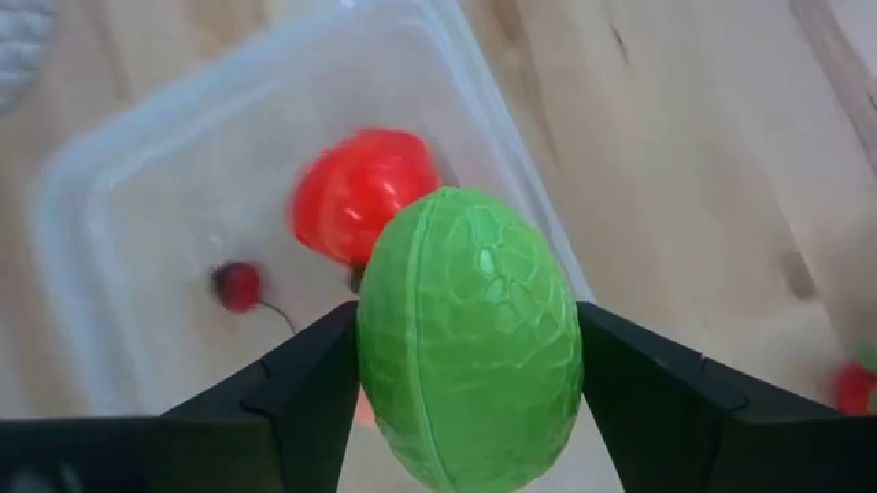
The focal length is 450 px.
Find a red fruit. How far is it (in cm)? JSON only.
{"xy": [365, 192], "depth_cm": 15.3}
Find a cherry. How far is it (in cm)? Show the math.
Location: (236, 285)
Edge pixels: (226, 263), (249, 308)
Span in the image = sqrt((249 - 226)^2 + (308 - 263)^2) = 51 px
Real span: about 2.3 cm
Distance = focal length * real span / span in the image = 450 * 2.3 / 51 = 20.3 cm
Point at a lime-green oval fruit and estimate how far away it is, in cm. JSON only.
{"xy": [470, 336], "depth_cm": 7.7}
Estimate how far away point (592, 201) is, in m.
0.190
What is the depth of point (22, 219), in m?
0.247
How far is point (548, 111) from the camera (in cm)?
19.4
